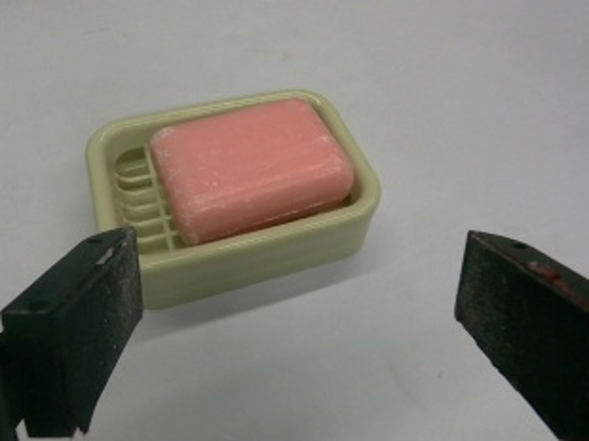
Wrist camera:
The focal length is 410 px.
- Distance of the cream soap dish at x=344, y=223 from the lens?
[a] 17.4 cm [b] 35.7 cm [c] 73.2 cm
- [a] 17.4 cm
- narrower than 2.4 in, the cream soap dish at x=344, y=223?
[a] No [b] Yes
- [a] No
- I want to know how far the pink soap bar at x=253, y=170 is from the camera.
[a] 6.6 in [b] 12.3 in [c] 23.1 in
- [a] 6.6 in
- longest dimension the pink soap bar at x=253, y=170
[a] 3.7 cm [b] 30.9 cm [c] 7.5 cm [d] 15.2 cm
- [c] 7.5 cm
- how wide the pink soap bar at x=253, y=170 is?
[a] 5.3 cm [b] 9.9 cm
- [a] 5.3 cm
